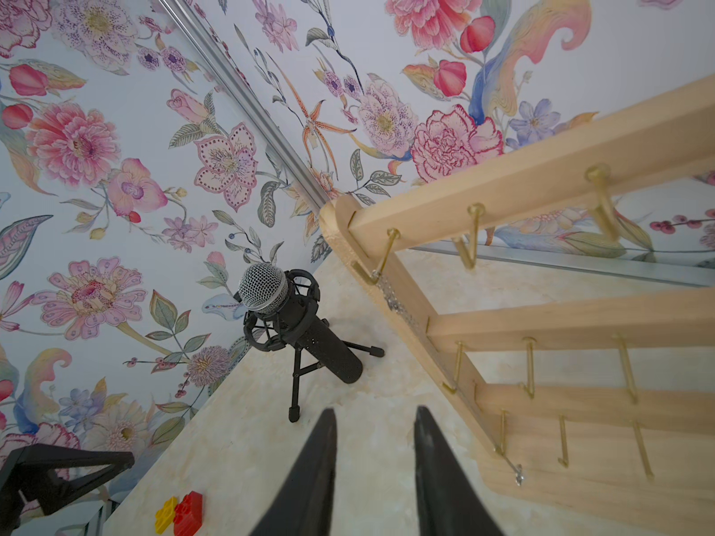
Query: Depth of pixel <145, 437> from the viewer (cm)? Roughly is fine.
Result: ~67 centimeters
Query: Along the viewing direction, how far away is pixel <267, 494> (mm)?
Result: ~423 millimeters
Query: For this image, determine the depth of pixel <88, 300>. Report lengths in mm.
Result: ~585 millimeters
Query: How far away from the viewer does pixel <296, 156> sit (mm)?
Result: ~725 millimeters
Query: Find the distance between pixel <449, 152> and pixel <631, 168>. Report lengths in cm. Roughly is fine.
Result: ~35 centimeters
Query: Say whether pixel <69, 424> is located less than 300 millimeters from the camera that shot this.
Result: no
